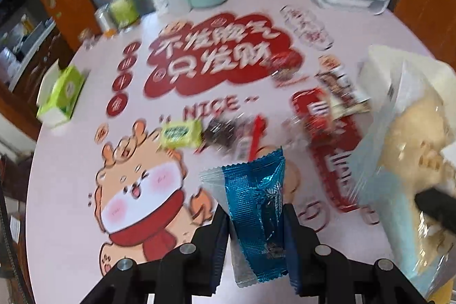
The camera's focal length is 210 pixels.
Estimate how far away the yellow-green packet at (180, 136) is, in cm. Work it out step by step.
True size ≈ 4.3 cm
Opposite edges: (180, 148), (181, 120)
Apparent size = √((181 - 180)² + (148 - 120)²) = 28 px
Distance = focal length × true size / apparent size = 210 × 4.3 / 28 = 32.2 cm
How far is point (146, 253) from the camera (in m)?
0.245
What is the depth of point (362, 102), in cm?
30.7
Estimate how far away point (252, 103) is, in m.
0.336
